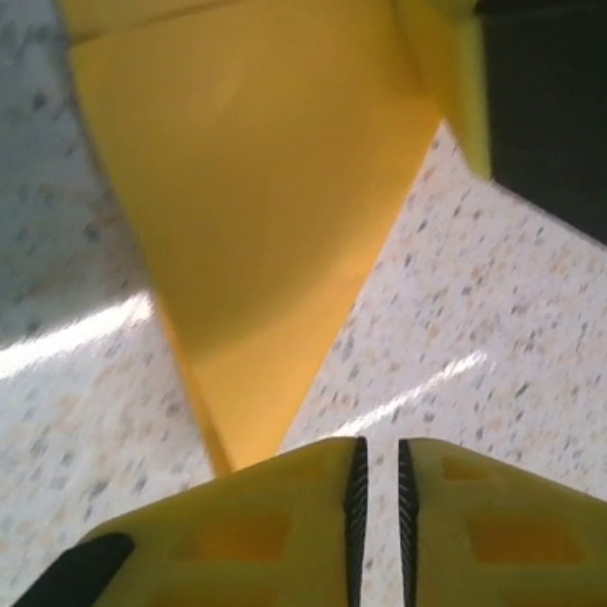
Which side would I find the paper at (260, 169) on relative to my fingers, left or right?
Left.
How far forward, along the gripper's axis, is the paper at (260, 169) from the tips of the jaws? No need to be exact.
2in.
